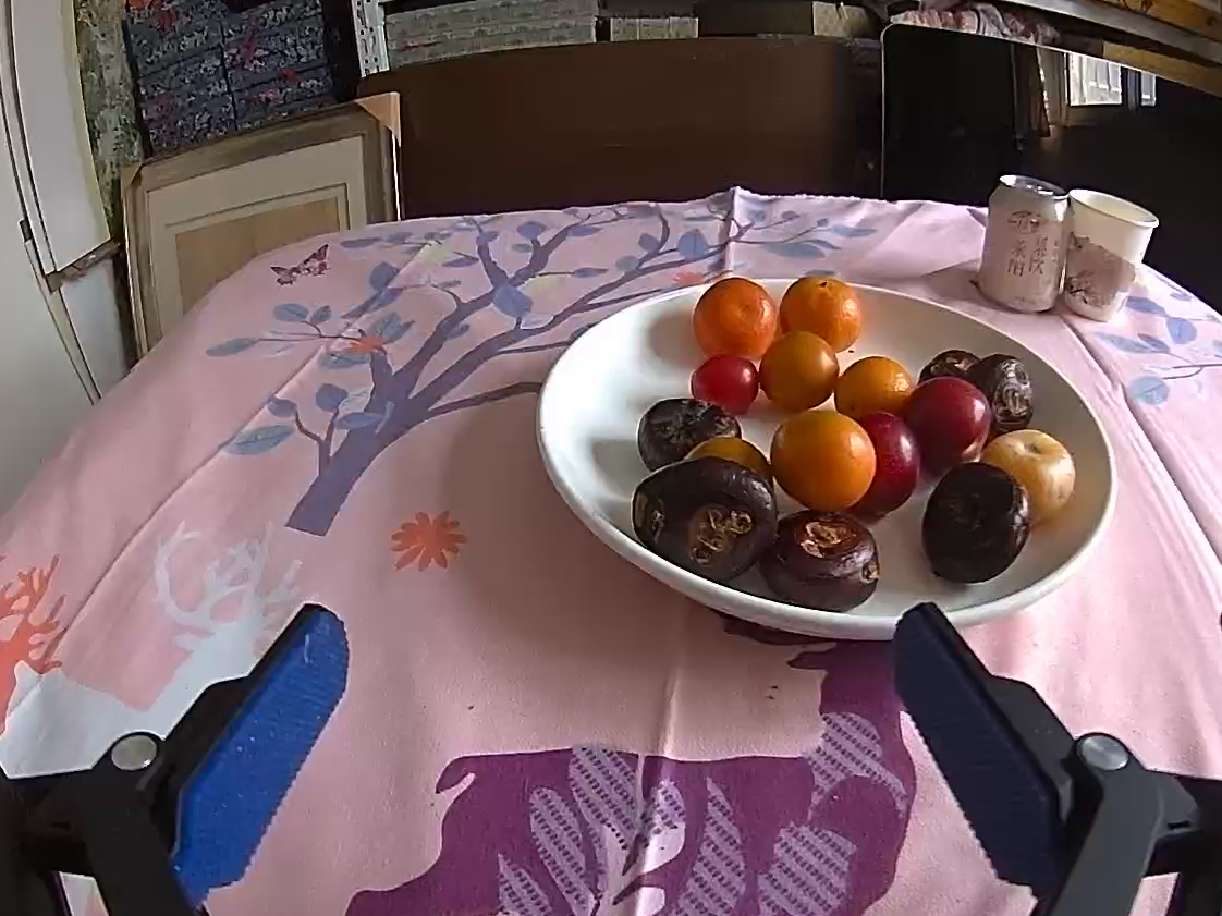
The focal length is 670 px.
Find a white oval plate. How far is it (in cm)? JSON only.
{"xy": [642, 355], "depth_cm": 34.4}
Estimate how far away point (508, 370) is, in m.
0.369
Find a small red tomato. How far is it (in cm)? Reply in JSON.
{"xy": [726, 380], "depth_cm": 31.0}
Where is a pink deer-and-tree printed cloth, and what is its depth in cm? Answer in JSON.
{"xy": [624, 832], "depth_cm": 16.4}
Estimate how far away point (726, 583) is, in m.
0.216
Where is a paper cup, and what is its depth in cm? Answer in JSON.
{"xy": [1108, 228], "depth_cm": 35.7}
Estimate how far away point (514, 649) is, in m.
0.219
